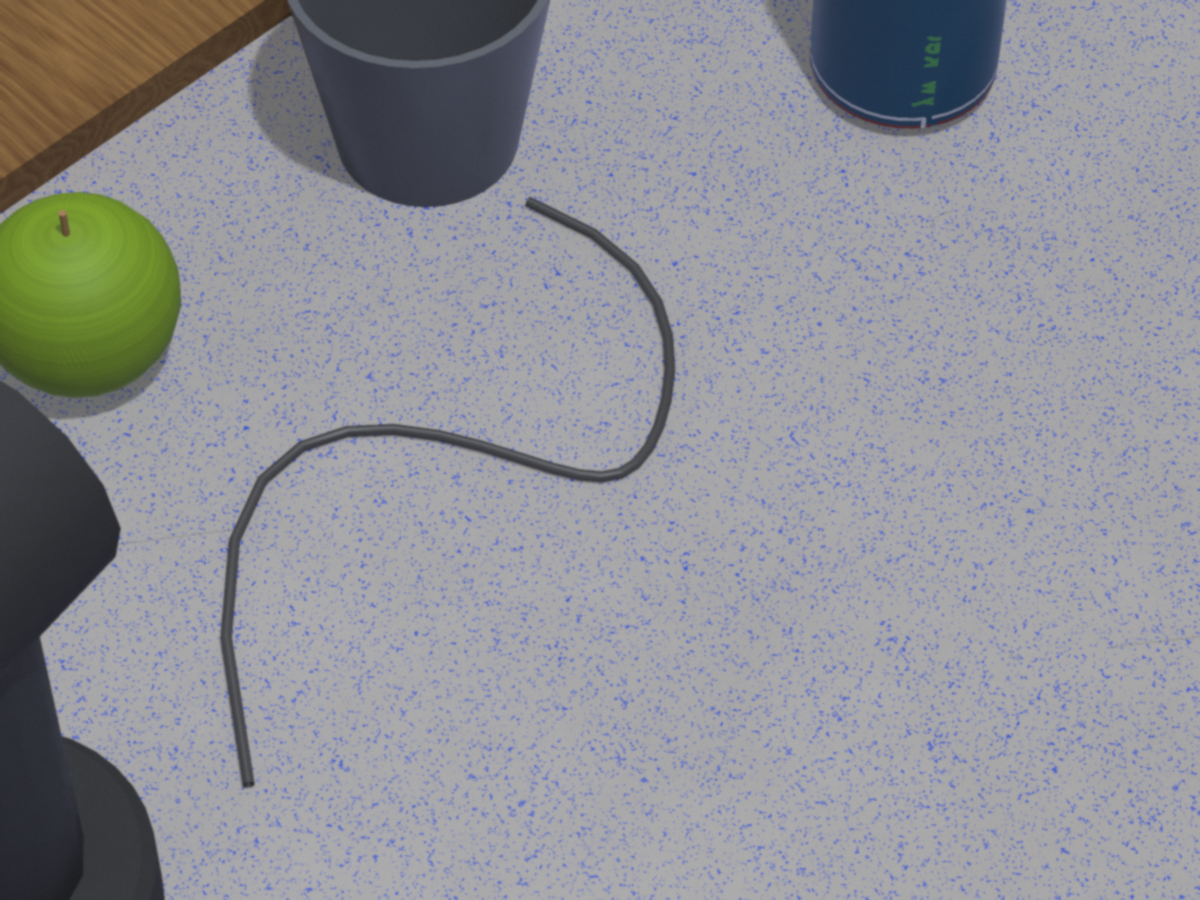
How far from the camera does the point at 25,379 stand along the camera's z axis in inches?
45.86

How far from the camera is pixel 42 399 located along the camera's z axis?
1189 millimetres

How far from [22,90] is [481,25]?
0.523ft

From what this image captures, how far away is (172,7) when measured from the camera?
1272 millimetres

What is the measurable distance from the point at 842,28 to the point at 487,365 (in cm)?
16.8

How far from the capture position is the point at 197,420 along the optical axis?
1184mm

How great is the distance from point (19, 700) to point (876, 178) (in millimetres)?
417

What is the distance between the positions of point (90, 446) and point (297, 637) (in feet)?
0.34

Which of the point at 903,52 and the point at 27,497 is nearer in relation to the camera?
the point at 27,497

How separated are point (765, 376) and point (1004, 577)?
109mm

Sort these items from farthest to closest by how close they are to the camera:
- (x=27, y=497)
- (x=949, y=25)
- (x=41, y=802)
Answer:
1. (x=949, y=25)
2. (x=41, y=802)
3. (x=27, y=497)

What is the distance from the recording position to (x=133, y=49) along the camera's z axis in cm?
126.0

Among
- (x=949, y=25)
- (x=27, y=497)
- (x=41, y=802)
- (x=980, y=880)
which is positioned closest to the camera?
(x=27, y=497)

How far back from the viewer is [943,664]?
112.9cm

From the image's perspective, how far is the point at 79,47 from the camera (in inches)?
49.61

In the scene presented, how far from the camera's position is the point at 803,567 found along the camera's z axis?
115.1 centimetres

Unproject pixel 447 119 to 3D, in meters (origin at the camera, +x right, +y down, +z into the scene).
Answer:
(-0.050, -0.108, 1.191)

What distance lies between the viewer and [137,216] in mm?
1169

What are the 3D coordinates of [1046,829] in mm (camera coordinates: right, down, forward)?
(134, 114, 1094)

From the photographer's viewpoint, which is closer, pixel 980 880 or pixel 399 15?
pixel 980 880

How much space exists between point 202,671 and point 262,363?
4.78 inches

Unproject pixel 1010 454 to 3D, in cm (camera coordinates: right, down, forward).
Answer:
(13.3, 0.1, 117.7)
